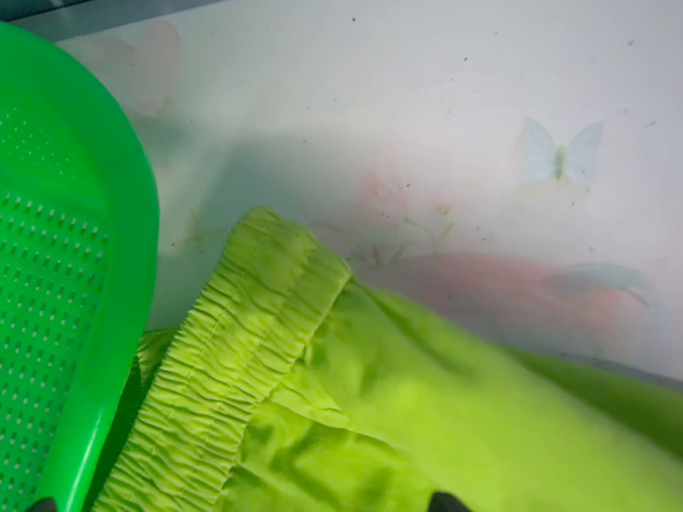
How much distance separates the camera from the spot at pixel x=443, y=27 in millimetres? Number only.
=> 243
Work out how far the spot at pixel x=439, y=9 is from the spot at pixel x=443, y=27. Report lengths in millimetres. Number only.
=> 10
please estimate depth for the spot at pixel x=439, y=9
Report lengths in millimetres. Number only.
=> 243
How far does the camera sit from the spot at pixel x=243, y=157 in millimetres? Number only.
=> 216
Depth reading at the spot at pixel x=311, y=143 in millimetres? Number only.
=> 225
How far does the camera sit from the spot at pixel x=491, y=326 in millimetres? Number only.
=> 240
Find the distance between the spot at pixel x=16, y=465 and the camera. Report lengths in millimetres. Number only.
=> 181
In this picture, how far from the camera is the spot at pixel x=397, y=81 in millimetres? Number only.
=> 236
